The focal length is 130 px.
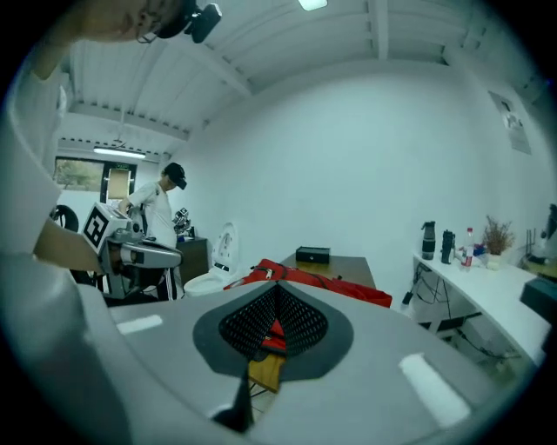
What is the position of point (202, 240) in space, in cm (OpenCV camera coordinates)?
(-116.6, 30.7, 181.5)

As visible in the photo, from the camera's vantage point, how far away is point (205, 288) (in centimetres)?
113.3

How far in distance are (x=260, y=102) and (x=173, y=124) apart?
2017mm

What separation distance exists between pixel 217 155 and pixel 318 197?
1.575 m

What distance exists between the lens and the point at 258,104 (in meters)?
1.325

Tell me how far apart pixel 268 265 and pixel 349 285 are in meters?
0.342

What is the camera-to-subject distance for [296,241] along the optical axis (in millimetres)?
1165

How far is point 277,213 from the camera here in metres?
1.249

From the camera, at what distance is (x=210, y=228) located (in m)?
1.787

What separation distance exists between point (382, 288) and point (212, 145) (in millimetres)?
2685

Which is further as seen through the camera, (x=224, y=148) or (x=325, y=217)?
(x=224, y=148)

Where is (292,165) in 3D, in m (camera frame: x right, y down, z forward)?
(0.124, -0.505, 1.159)

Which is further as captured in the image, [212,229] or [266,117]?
[212,229]

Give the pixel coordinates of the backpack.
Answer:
(326, 287)

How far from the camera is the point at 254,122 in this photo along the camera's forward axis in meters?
1.356

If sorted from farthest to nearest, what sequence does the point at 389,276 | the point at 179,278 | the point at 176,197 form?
1. the point at 176,197
2. the point at 179,278
3. the point at 389,276

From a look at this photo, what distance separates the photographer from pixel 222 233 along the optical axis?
60.68 inches

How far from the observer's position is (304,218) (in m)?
1.128
